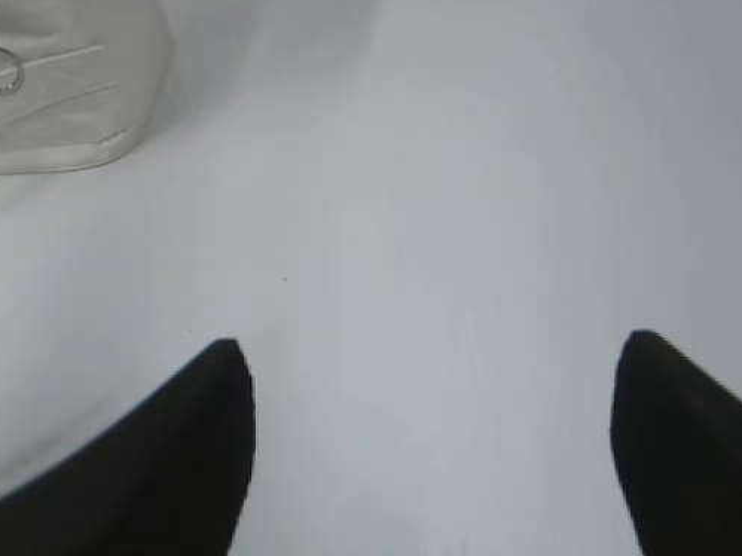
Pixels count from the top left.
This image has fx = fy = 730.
Looking at this frame, how far are the fingertips from the bag at pixel (70, 46)?
Options: 5.9 cm | 32.9 cm | 10.4 cm | 18.5 cm
Answer:
32.9 cm
